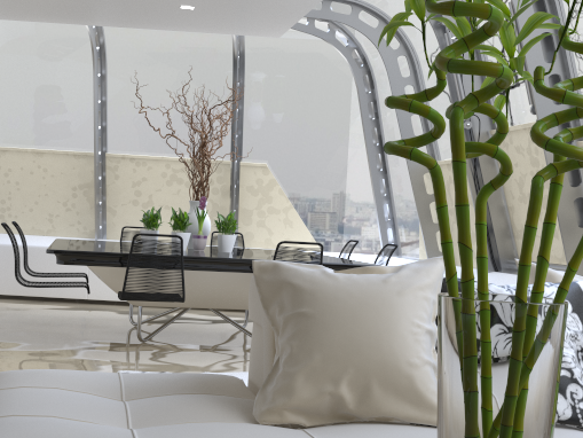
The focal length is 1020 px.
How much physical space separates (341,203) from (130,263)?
517cm

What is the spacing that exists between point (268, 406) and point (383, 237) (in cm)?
901

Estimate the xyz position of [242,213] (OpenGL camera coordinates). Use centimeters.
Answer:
(-57, 6, -1200)

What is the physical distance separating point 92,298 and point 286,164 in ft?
8.79

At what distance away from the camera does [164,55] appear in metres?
11.6

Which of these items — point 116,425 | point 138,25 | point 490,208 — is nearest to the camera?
point 116,425

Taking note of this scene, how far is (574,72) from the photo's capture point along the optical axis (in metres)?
6.97

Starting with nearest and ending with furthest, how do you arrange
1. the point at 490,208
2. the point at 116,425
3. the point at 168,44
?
the point at 116,425, the point at 490,208, the point at 168,44

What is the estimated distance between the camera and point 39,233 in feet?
40.1

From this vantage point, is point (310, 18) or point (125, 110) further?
point (125, 110)

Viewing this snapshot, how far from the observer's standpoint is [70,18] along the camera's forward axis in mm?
10112

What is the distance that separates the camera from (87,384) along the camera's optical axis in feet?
10.9

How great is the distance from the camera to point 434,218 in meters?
10.3

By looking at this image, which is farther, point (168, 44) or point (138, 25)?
point (168, 44)

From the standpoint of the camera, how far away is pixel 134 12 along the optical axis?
9535 mm

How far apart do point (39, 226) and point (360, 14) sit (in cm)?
464

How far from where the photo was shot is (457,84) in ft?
27.5

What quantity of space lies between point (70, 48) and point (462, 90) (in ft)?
16.8

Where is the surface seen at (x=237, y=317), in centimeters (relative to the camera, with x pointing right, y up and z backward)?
(-58, -106, -1108)

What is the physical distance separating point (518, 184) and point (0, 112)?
254 inches

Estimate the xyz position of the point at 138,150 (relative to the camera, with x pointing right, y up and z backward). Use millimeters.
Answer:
(-1761, 786, -11939)

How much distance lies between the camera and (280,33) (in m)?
10.1

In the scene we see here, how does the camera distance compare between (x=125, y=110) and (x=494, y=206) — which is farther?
(x=125, y=110)
